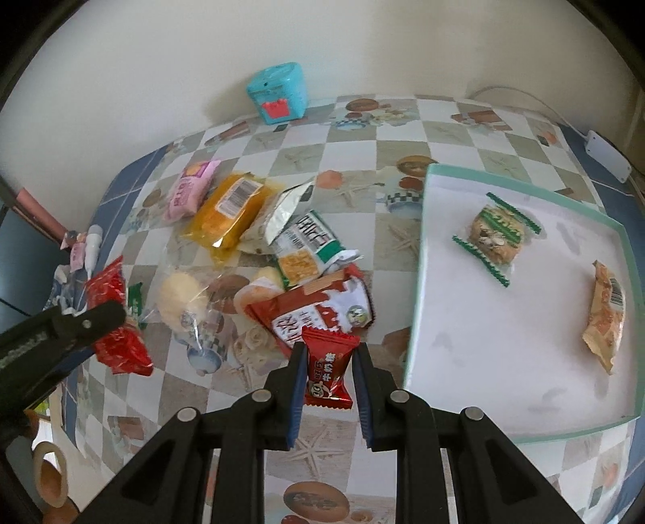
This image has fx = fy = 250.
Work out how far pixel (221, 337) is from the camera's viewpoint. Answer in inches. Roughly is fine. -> 8 inches.
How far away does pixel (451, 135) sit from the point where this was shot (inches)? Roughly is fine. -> Around 10 inches.
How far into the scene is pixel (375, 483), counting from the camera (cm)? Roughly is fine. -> The camera is 14 centimeters from pixel (375, 483).
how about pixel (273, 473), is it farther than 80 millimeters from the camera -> yes
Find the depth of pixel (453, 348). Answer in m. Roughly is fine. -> Pixel (453, 348) sits about 0.17 meters away.
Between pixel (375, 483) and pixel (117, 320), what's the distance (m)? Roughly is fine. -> That's roughly 0.21 meters.
